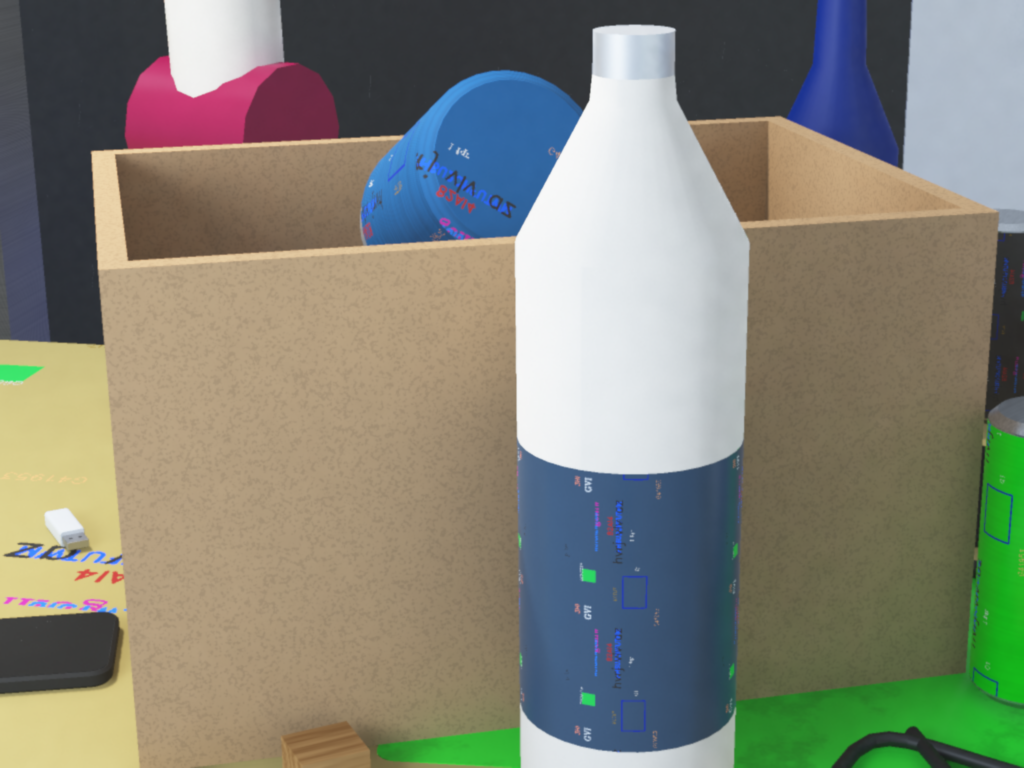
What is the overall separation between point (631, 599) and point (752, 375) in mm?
141

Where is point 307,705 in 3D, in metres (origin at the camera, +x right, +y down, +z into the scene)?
(-0.088, 0.138, 0.775)

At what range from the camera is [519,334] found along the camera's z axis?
26.90 inches

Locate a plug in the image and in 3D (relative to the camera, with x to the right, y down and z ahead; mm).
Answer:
(66, 529), at (-247, 81, 1004)

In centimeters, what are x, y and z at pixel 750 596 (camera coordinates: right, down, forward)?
(10.7, 9.5, 80.9)

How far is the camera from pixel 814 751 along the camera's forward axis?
779mm

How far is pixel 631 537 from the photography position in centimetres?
67.2

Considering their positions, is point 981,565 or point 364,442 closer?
point 364,442

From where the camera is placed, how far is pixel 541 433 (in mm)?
678

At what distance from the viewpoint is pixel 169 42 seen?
3.856 ft

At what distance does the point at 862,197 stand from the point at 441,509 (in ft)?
0.920

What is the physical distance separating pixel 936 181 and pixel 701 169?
2062mm

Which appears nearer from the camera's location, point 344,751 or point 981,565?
point 344,751

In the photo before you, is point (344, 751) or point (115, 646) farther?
point (115, 646)

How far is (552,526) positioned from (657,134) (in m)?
0.152

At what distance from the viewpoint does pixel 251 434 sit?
0.733 m

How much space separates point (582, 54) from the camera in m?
3.808

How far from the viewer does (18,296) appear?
2.185 meters
